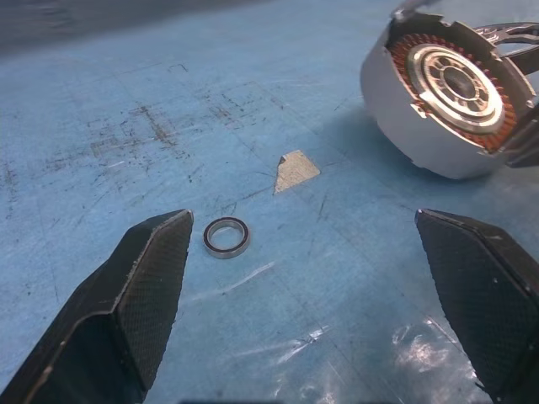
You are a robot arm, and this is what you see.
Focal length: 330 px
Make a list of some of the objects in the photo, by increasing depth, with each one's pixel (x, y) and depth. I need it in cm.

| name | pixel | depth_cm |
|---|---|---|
| metal bearing ring | [235, 222] | 15.0 |
| grey electric motor | [456, 98] | 16.1 |
| metal bearing ring | [450, 84] | 16.8 |

